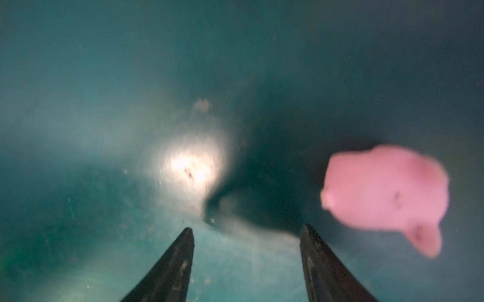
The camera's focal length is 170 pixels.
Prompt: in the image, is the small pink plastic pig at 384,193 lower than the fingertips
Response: no

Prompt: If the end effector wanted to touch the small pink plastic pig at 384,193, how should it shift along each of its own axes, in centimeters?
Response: right: 6.9 cm / up: 2.9 cm / back: 0.1 cm

